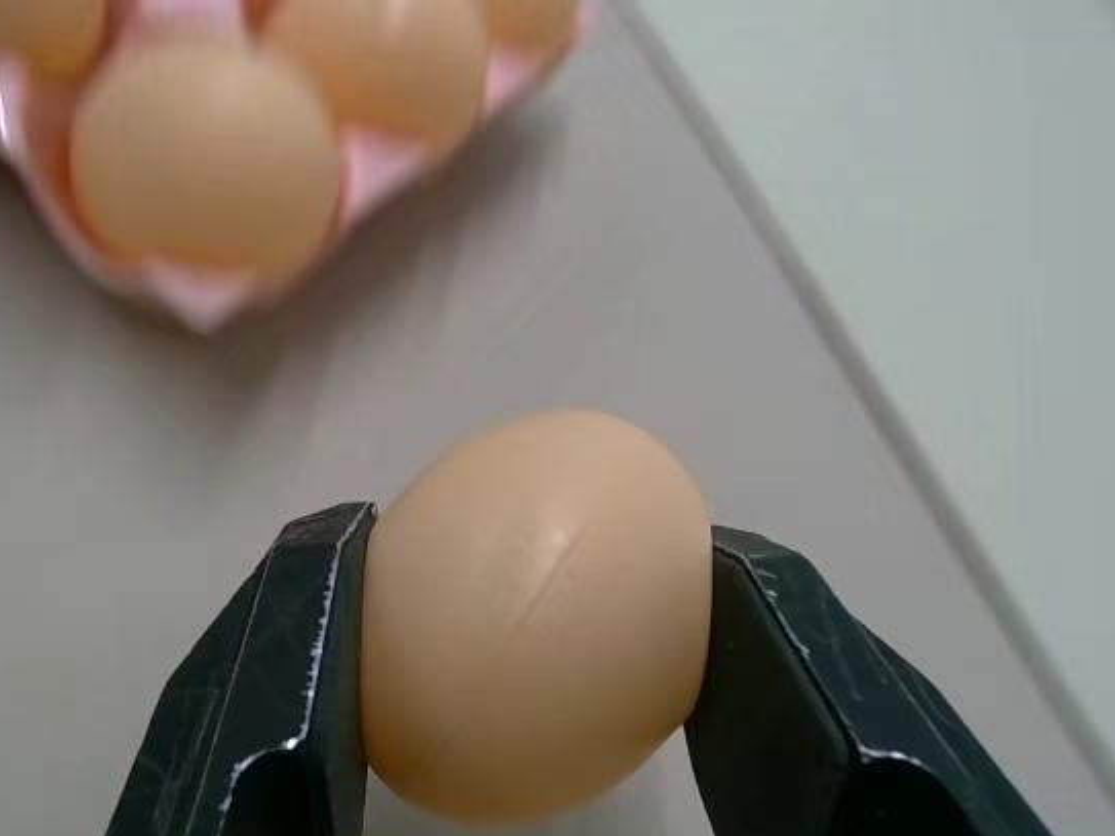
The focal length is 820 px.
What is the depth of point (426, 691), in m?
0.076
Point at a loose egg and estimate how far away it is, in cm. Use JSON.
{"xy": [536, 611], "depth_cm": 7.6}
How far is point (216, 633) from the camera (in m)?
0.071
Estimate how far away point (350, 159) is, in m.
0.142
